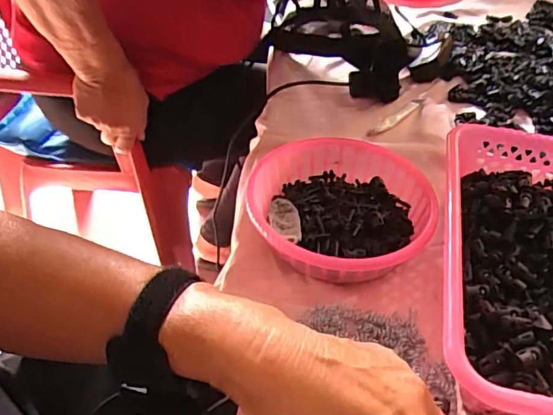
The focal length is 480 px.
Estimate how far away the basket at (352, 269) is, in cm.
45.5
